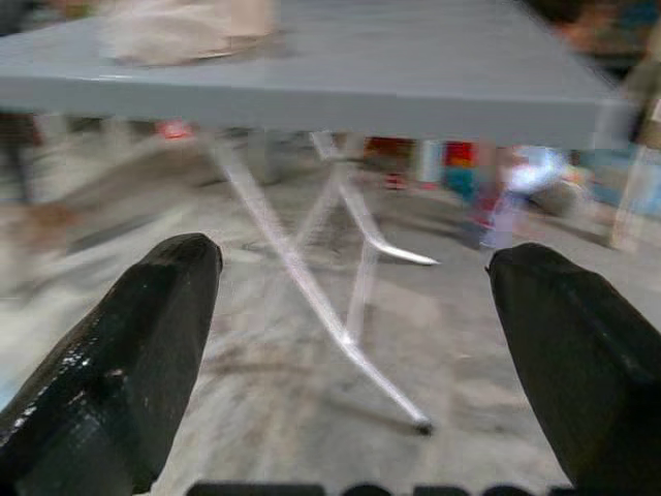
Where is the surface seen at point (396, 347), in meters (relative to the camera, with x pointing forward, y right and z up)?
(1.010, 0.159, -0.245)

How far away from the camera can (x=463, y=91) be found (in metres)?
0.370

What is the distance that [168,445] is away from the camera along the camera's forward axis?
75 mm

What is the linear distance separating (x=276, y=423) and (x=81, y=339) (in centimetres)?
89.2

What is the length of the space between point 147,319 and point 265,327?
40.75 inches

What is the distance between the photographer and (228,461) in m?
0.823

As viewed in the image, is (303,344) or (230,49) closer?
(230,49)

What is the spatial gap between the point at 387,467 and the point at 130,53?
2.603 feet

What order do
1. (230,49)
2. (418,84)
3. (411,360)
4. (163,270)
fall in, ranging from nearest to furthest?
(163,270), (418,84), (230,49), (411,360)

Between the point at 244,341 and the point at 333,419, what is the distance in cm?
29.8

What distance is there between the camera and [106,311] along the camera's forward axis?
6.4cm

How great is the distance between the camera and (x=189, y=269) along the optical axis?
0.267 ft

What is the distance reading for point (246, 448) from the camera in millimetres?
840

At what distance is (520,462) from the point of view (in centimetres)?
80.7

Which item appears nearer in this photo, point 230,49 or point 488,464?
point 230,49

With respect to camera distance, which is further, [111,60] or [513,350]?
[111,60]

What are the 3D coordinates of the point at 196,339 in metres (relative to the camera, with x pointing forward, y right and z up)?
(0.084, -0.026, -0.019)

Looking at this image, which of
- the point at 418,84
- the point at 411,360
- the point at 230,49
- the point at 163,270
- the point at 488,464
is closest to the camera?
the point at 163,270

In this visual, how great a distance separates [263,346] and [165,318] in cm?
99.4

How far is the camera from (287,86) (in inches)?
15.09

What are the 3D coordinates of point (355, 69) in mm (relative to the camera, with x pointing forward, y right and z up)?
(414, 26, 173)

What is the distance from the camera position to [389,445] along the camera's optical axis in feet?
2.739
